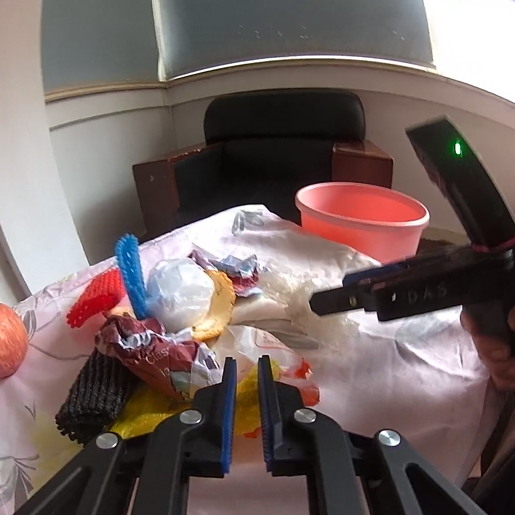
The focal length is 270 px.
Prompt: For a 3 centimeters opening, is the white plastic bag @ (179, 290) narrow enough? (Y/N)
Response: N.

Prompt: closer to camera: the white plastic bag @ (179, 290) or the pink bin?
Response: white plastic bag

